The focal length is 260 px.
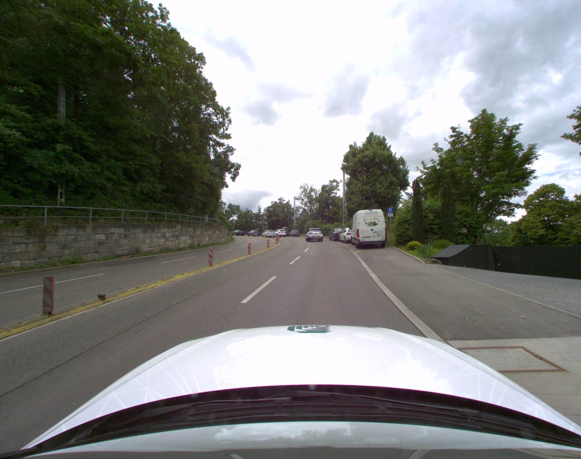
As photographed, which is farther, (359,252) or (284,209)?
(284,209)

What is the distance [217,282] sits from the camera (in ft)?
24.5

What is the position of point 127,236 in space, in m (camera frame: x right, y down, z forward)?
(-9.22, 0.36, 15.39)

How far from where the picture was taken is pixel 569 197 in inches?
1098

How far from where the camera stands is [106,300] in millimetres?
5754

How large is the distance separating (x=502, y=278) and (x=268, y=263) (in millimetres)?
8098

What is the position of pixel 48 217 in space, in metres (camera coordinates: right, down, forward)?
(-11.53, -0.60, 13.17)

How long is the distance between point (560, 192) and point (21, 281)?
4355cm

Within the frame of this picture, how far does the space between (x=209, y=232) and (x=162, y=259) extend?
12041 millimetres

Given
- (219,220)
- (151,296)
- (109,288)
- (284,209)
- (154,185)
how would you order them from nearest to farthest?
1. (151,296)
2. (109,288)
3. (154,185)
4. (219,220)
5. (284,209)

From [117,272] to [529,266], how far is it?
66.7ft

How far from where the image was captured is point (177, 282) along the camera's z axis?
301 inches

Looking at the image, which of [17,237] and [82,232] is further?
[82,232]

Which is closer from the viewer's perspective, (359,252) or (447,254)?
(447,254)

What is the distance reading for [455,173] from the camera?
1647 cm

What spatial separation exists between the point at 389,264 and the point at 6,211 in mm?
15942

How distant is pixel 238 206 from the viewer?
56.0 metres

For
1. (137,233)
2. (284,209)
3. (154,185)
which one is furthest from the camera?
(284,209)

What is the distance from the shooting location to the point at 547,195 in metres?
29.6

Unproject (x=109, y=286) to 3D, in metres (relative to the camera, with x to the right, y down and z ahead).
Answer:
(-4.91, 1.52, 7.42)

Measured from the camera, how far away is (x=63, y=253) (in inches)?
470

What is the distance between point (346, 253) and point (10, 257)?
14574 mm

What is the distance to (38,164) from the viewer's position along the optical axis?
1180cm
